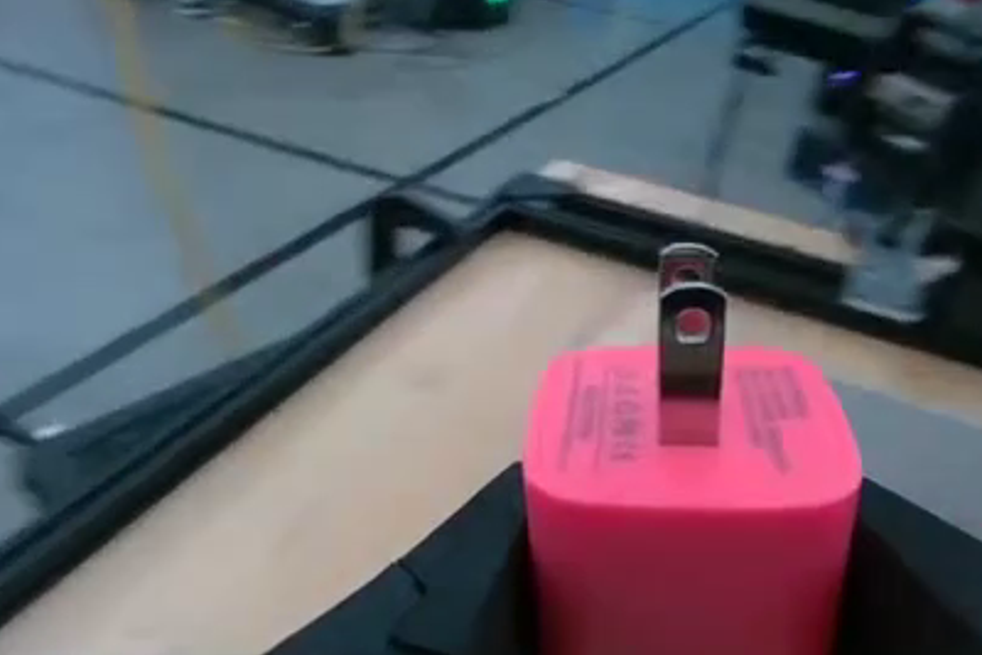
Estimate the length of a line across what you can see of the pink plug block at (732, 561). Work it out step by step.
Real span ≈ 3.1 cm
Endpoints: (533, 561), (845, 561)
Apparent span = 845 - 533 = 312 px
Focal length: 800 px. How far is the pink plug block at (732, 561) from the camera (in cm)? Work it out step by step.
Depth = focal length * real span / apparent span = 800 * 3.1 / 312 = 7.9 cm
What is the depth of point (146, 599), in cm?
32.4
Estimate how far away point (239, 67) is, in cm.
351.9
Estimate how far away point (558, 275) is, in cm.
59.9
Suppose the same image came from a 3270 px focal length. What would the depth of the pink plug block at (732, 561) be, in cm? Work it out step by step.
Depth = focal length * real span / apparent span = 3270 * 3.1 / 312 = 32.5 cm
